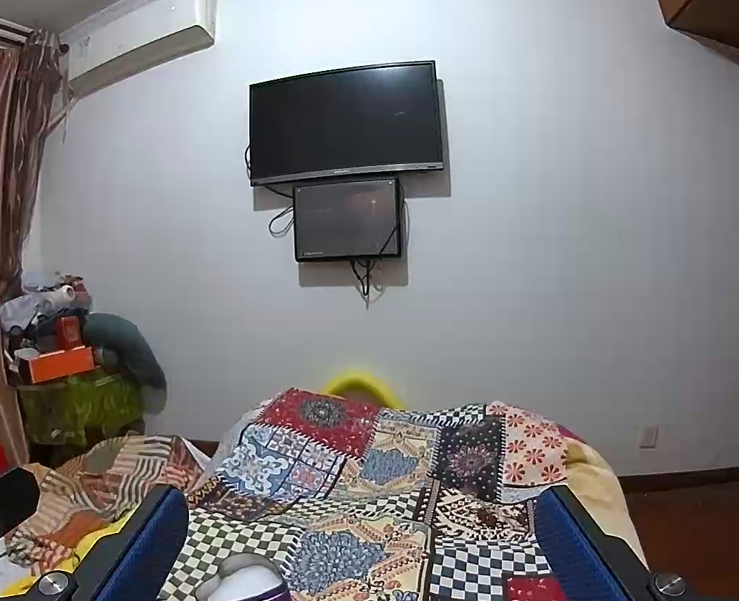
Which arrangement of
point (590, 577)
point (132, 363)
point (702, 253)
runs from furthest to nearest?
point (132, 363) > point (702, 253) > point (590, 577)

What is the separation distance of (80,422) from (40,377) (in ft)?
0.815

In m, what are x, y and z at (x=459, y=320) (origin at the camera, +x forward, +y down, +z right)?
(1.614, 0.069, 0.331)

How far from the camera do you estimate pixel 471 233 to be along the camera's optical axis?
62.17 inches

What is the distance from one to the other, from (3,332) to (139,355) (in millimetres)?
697

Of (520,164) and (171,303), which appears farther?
(171,303)

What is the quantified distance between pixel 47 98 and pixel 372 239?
2014 mm

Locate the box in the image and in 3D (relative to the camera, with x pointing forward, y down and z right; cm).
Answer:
[244,590], at (37.6, 29.8, -13.1)

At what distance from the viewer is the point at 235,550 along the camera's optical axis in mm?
468

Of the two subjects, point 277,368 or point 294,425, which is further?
point 277,368

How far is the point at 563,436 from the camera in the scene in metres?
0.844

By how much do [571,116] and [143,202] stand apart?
5.963 feet

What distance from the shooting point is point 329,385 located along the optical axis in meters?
1.714

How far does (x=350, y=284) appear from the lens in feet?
5.488

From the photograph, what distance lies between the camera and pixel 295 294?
1712 millimetres

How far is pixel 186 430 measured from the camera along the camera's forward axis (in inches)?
73.00

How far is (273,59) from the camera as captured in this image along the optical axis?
5.422 feet

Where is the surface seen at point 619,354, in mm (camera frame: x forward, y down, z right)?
(1513, 177, 970)
